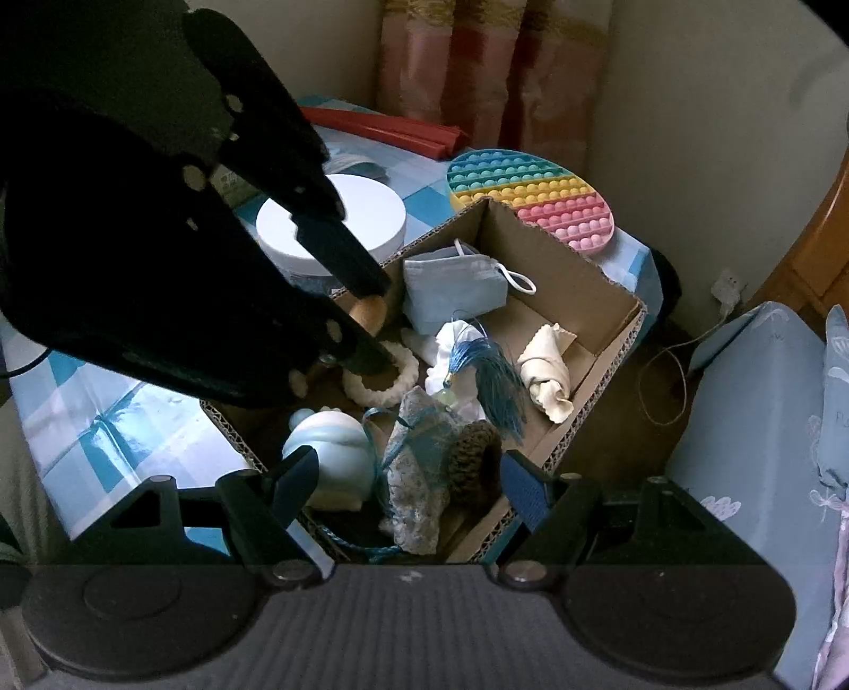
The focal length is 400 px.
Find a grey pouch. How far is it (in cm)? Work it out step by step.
Position in the image: (449, 283)
Endpoints: (447, 247), (476, 316)
Size in the image = sqrt((476 - 447)^2 + (316 - 247)^2) = 75 px
Real size: about 4.9 cm
Distance = focal length * real size / size in the image = 400 * 4.9 / 75 = 26.1 cm
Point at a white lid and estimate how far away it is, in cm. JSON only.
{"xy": [375, 219], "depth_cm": 23.5}
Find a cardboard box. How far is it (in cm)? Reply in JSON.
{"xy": [576, 298], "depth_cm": 25.8}
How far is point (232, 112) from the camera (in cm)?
9.0
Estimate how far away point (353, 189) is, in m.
0.253
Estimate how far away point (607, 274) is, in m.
0.351
